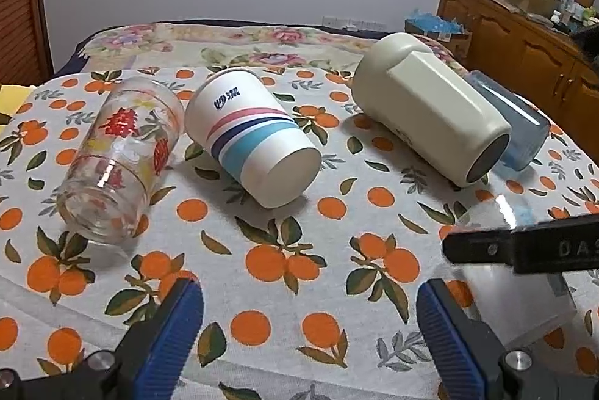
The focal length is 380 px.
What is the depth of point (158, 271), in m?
0.200
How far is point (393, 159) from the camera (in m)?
0.322
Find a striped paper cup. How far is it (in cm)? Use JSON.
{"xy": [235, 118], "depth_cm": 23.3}
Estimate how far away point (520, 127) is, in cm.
31.5
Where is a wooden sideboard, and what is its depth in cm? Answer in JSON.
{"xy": [523, 55], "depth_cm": 151.5}
